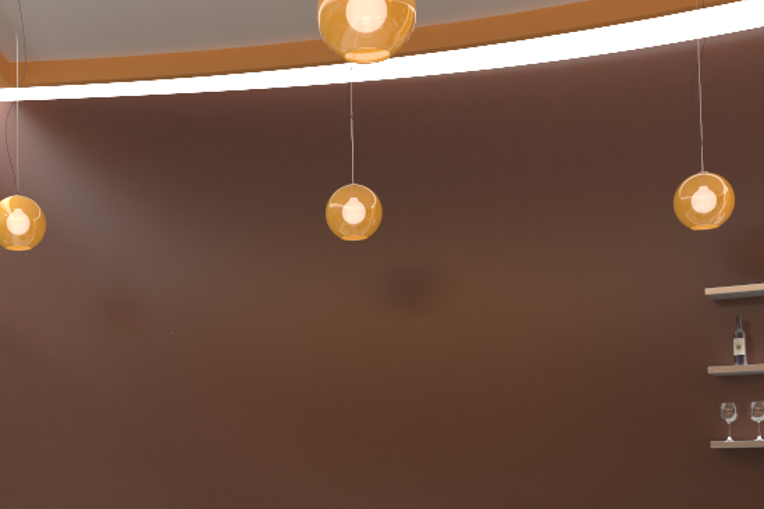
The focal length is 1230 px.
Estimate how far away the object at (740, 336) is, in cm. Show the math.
Edges: (738, 314), (741, 365)
Physical size ~ 28.9 cm
Apparent size = sqrt((741 - 738)**2 + (365 - 314)**2) = 51 px
Depth = focal length * physical size / apparent size = 1230 * 28.9 / 51 = 697.0 cm
